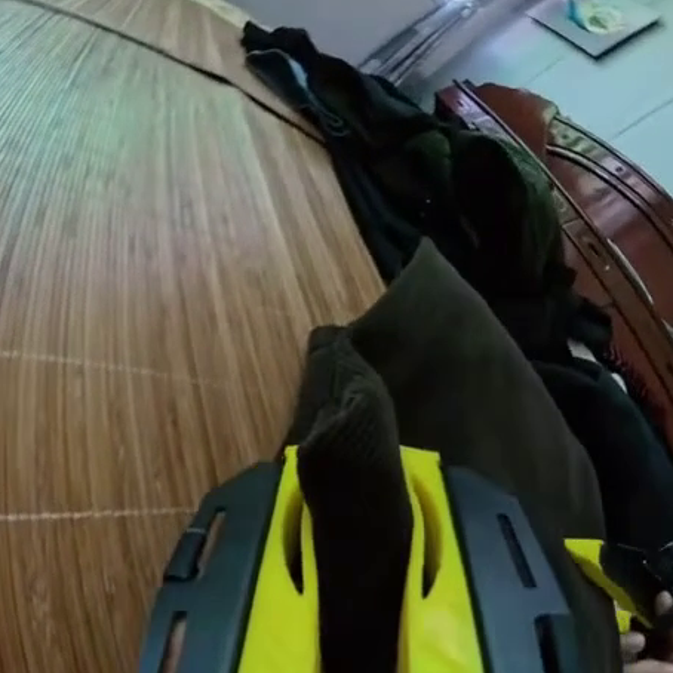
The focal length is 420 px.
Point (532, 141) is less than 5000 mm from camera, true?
yes
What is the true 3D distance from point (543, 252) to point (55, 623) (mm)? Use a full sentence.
From point (543, 252) to point (55, 623) it is 799 mm.
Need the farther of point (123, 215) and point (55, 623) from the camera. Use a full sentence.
Between point (123, 215) and point (55, 623), the object deeper in the scene is point (123, 215).
